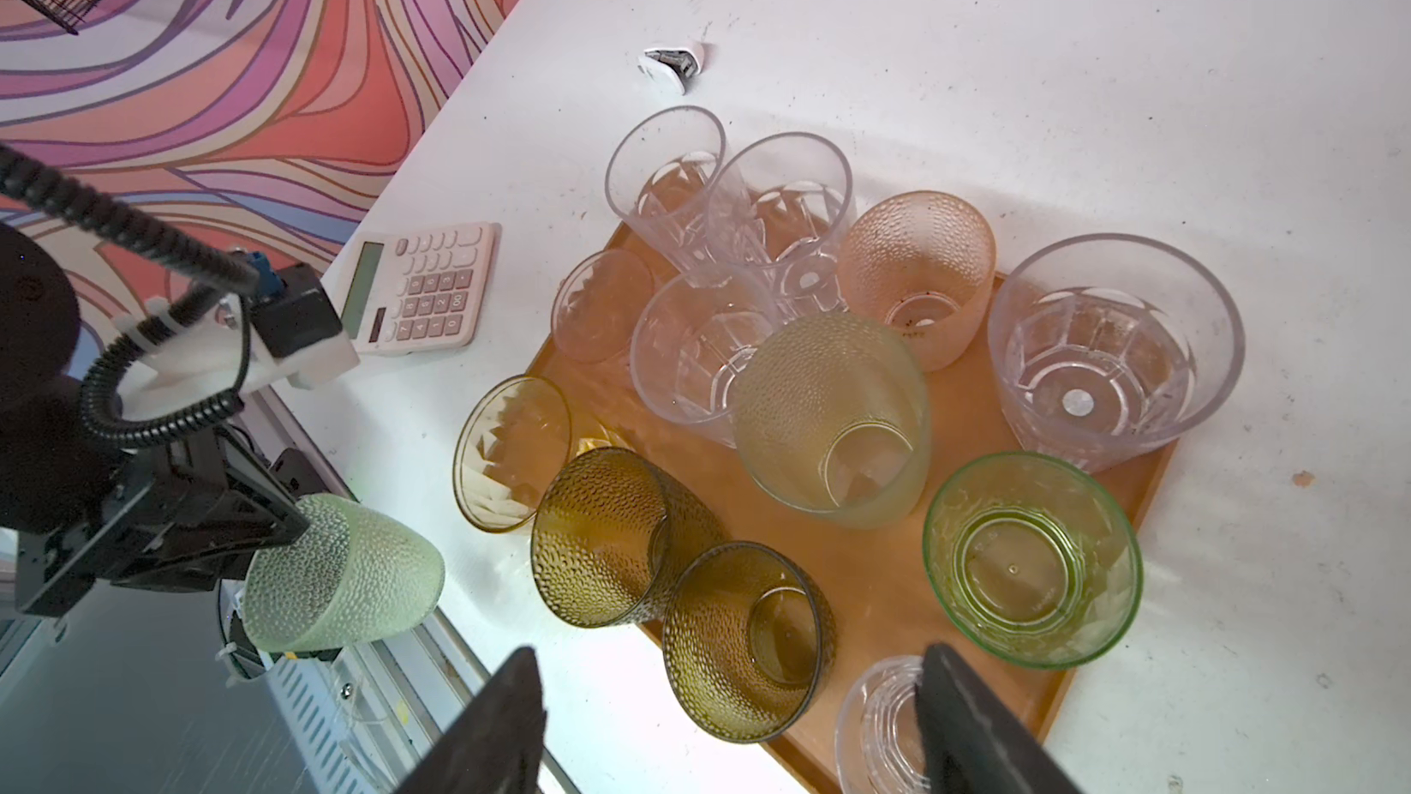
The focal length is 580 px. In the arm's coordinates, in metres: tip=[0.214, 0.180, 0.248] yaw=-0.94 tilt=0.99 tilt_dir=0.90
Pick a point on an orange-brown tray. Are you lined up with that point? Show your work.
Orange-brown tray: pixel (887, 589)
Where the gripper would land if lowered straight down: (870, 666)
Error right in the picture ≈ 0.004 m
Error up in the picture ≈ 0.033 m
Picture right, in the arm's axes = (cos(yaw), sin(yaw)) = (cos(-0.94), sin(-0.94)) = (0.590, -0.808)
Picture up, in the arm's axes = (-sin(yaw), cos(yaw)) = (0.808, 0.590)
Move = error right × picture right + error up × picture up = 0.004 × (0.590, -0.808) + 0.033 × (0.808, 0.590) = (0.029, 0.016) m
Goal = tip + move = (0.214, 0.180) + (0.029, 0.016) = (0.243, 0.196) m
Distance to move = √(0.029² + 0.016²) = 0.033 m
Lined up (within 0.02 m)? 0.033 ≥ 0.02, so no
